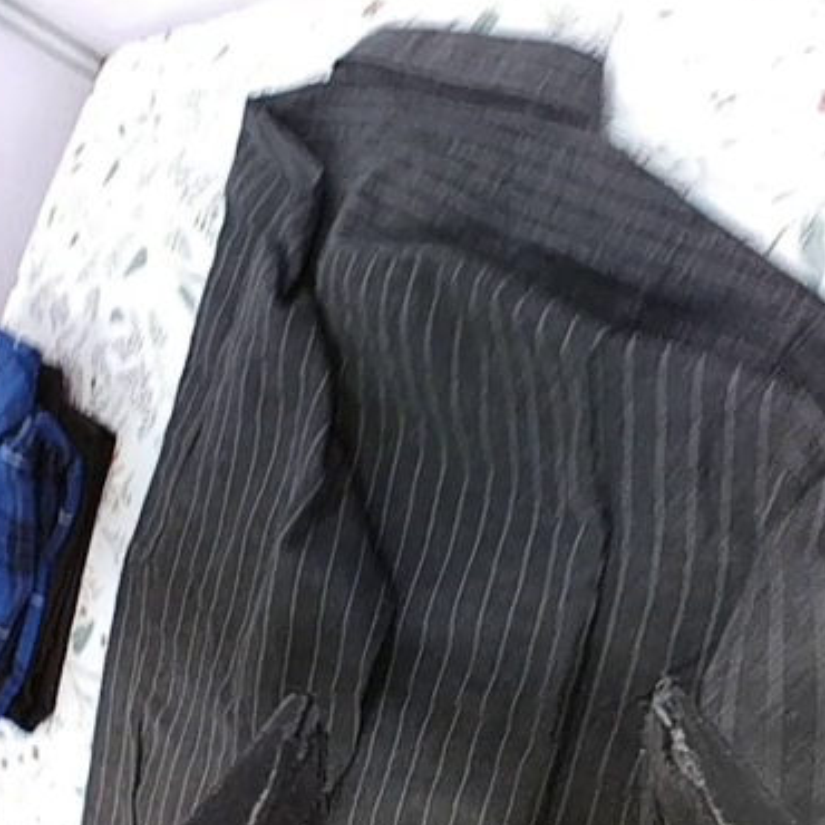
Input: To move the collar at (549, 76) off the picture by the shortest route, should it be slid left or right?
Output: right
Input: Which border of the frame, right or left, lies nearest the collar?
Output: right
